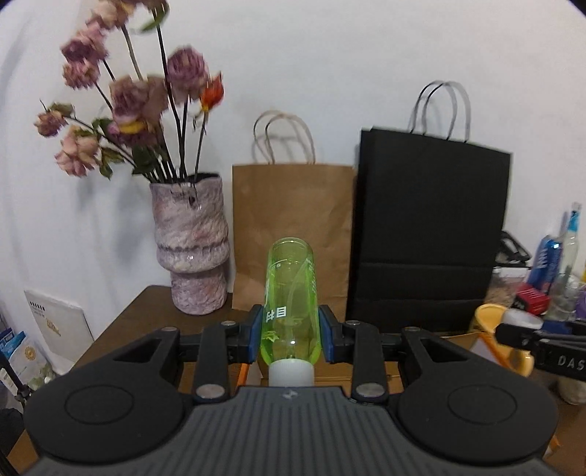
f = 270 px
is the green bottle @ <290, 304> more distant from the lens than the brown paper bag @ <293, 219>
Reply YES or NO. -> NO
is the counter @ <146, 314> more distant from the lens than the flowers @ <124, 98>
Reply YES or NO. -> YES
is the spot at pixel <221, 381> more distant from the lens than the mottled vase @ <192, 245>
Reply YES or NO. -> NO
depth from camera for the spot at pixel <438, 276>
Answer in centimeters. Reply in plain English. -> From the lens, the spot at pixel <438, 276> is about 40.0 cm away.
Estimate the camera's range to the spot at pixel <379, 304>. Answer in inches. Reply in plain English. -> The camera is separated from the spot at pixel <379, 304> by 16.7 in.
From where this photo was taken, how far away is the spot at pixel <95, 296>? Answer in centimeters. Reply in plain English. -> The depth of the spot at pixel <95, 296> is 64.4 cm.
